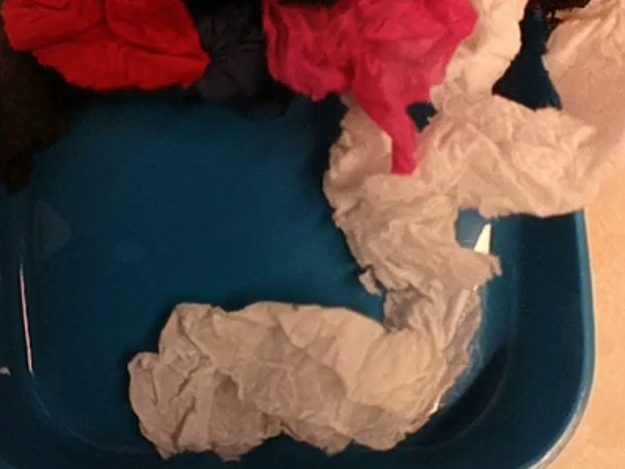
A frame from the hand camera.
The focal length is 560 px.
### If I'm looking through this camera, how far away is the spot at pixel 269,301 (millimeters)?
104 mm

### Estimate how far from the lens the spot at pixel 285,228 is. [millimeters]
106 mm

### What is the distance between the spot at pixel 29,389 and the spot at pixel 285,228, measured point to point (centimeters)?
6.0 cm

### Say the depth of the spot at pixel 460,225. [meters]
0.114 m

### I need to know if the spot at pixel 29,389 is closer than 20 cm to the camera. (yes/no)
yes

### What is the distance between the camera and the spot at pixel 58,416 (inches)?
3.8 in

